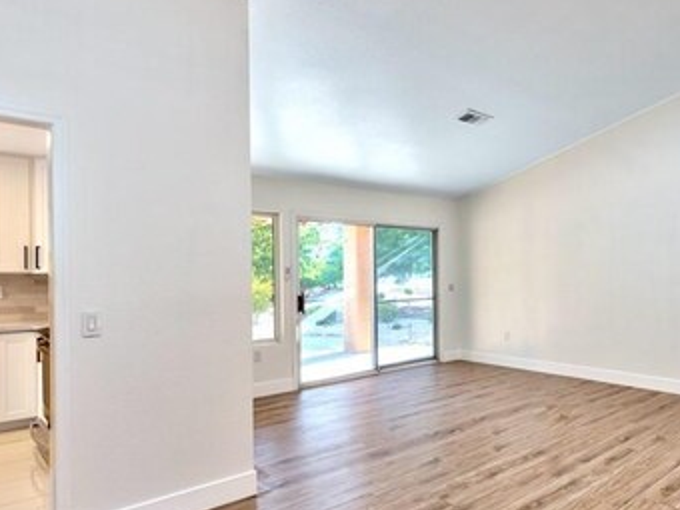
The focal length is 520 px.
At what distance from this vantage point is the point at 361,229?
7282 mm

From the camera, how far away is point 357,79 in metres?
4.22

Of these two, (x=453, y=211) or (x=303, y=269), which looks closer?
(x=303, y=269)

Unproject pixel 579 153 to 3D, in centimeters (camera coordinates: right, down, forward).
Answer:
(302, -127, 624)

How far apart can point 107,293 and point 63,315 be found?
0.22m

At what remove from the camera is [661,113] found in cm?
541

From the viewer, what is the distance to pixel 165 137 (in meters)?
2.98

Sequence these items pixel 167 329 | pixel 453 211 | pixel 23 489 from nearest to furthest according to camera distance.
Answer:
pixel 167 329, pixel 23 489, pixel 453 211

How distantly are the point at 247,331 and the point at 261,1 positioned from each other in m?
2.02

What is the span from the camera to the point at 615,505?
2.77 meters

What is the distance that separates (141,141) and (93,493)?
1810 mm

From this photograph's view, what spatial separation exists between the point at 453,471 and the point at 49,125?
3080mm

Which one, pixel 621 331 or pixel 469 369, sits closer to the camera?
pixel 621 331

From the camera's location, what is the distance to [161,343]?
115 inches

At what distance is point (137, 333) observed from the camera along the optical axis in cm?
284

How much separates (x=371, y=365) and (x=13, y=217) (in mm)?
4384

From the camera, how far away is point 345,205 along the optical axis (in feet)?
22.4

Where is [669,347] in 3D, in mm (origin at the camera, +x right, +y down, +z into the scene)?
(3669, 1028, 5320)

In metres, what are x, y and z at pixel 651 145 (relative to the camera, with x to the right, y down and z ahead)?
(3.51, -1.23, 5.50)

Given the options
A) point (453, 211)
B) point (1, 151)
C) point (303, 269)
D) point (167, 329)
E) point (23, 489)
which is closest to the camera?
point (167, 329)

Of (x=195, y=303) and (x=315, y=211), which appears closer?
(x=195, y=303)

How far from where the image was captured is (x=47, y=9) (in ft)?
8.81

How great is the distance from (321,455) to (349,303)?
3499 mm
